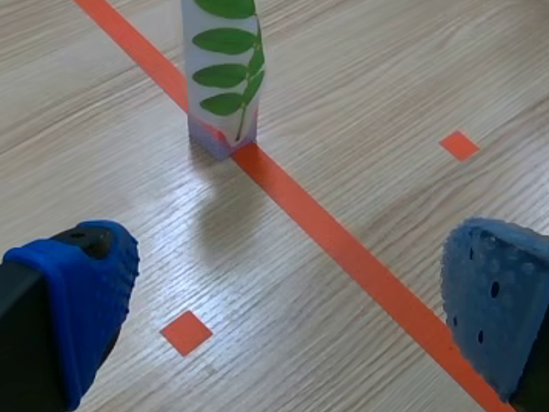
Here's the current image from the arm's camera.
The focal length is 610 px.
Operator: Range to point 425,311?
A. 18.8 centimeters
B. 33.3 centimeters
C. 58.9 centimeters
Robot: B
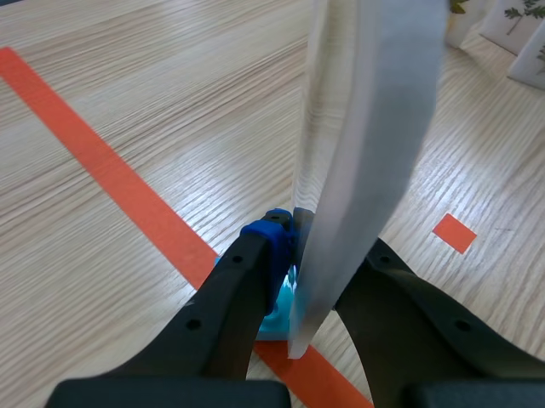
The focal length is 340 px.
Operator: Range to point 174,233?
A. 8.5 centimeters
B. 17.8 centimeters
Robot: B
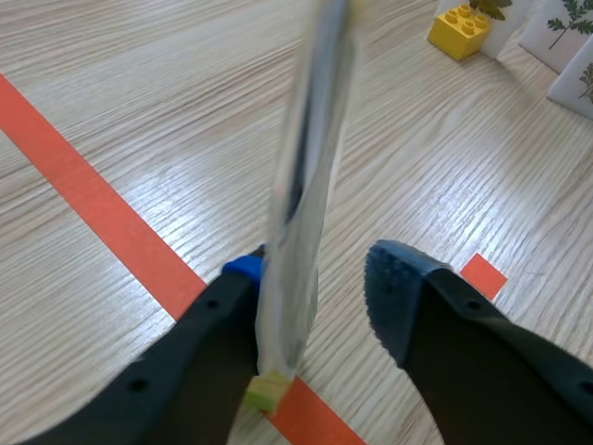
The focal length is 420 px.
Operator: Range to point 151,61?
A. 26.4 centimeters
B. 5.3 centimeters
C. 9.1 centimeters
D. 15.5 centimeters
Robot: A
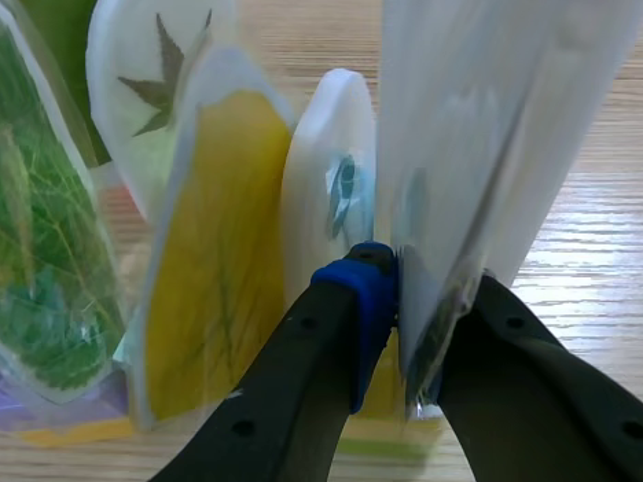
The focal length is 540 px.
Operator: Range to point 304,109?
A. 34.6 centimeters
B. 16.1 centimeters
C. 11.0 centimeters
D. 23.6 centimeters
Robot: D
